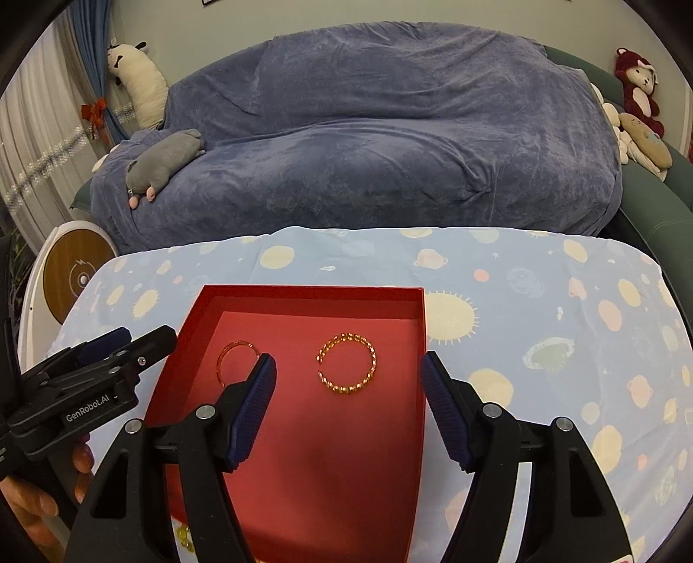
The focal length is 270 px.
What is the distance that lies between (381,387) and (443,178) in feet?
2.158

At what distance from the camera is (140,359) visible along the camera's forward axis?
119 mm

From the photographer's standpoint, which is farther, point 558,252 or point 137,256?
point 137,256

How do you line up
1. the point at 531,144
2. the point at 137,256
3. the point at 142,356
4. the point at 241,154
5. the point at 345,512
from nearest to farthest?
the point at 142,356 < the point at 345,512 < the point at 137,256 < the point at 531,144 < the point at 241,154

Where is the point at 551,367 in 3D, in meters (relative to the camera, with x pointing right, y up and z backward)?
(0.204, -0.075, -0.204)

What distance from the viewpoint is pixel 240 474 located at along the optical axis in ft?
0.609

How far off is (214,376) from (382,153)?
0.705 meters

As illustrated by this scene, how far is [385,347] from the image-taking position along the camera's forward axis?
25.4 cm

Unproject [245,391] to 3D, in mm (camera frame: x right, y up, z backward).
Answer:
(-37, -36, -88)

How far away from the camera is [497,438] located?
0.195 ft

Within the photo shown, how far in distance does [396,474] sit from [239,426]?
162 mm

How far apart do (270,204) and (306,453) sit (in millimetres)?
739

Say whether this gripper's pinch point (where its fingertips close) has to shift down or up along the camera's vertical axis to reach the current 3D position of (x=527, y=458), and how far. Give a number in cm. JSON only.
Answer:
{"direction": "down", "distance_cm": 1.7}

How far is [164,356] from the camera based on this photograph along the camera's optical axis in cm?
14.3

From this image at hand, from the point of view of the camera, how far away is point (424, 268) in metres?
0.316

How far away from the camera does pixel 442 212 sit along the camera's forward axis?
2.477 ft

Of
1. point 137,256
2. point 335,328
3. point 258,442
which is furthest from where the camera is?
point 137,256

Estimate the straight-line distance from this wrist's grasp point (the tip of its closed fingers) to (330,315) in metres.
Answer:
0.155

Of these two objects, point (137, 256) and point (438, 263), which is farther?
point (137, 256)

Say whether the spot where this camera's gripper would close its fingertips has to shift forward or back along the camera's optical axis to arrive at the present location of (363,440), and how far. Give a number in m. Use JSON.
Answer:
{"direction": "forward", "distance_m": 0.070}

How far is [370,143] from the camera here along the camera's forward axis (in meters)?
0.726

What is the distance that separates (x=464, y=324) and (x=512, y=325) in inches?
2.19

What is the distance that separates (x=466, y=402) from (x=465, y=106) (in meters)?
1.130

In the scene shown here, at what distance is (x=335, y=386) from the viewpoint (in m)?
0.233

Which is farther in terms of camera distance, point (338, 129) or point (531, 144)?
point (338, 129)

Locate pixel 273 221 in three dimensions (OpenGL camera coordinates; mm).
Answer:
(-239, 225, -818)

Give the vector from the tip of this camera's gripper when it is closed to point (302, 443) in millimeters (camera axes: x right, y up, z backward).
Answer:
(-40, -94, -74)
